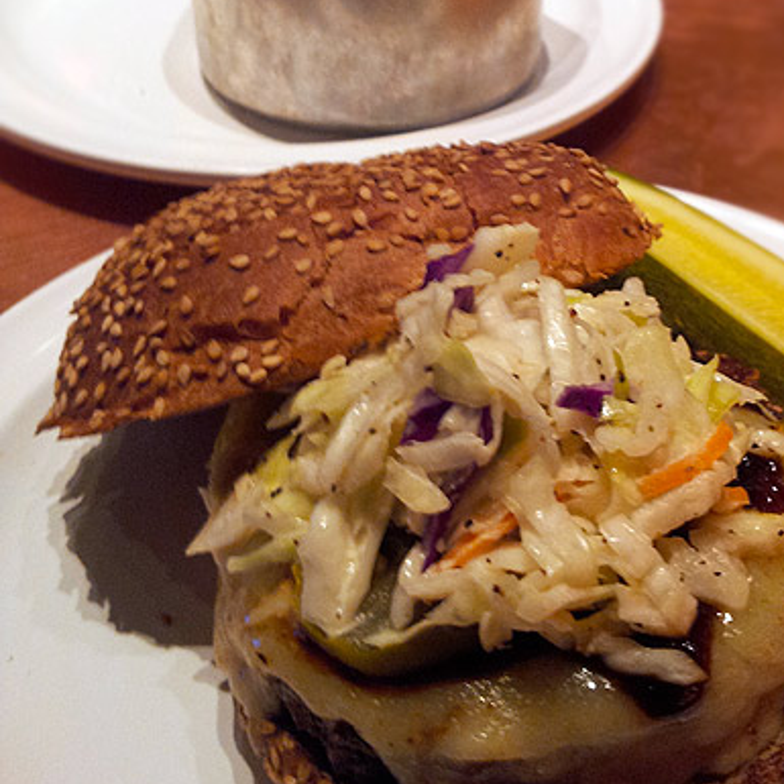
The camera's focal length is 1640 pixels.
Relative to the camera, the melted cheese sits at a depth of 25.8 cm.
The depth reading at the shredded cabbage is 26.6 cm.
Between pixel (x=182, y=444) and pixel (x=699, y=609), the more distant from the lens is pixel (x=182, y=444).
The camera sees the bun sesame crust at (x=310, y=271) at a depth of 29.6 cm.
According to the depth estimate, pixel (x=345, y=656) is 26.2 cm from the camera.
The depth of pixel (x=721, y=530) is 27.0 cm.
